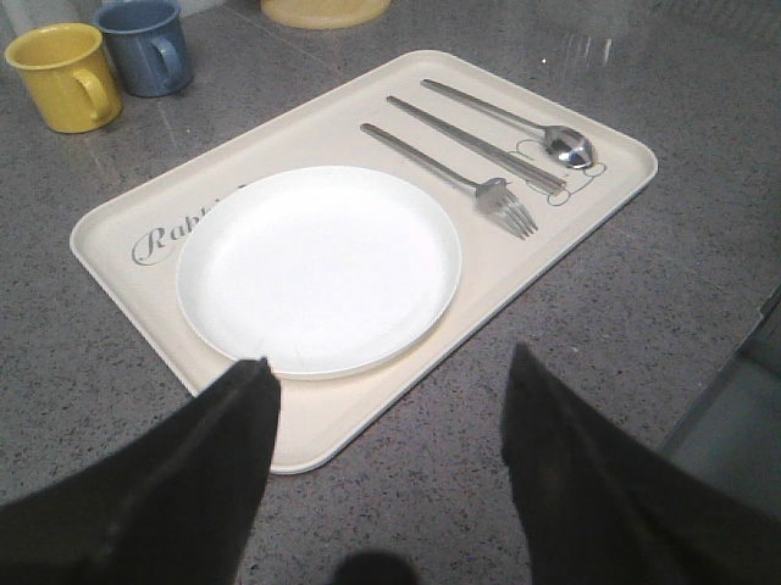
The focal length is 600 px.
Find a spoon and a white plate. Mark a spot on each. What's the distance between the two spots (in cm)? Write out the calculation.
Spoon: at (565, 143), depth: about 48.3 cm
White plate: at (321, 268), depth: about 40.4 cm
Offset in the image plane: about 21.3 cm
Depth offset = 48.3 - 40.4 = 7.9 cm
Distance = sqrt(offset in the image plane^2 + depth offset^2) = sqrt(21.3^2 + 7.9^2) = 22.7 cm
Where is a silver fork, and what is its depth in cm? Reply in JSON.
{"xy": [497, 201], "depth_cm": 43.5}
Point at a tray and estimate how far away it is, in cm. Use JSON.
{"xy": [128, 240], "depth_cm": 43.0}
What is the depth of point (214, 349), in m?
0.362
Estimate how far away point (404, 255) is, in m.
0.410
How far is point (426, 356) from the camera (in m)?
0.356
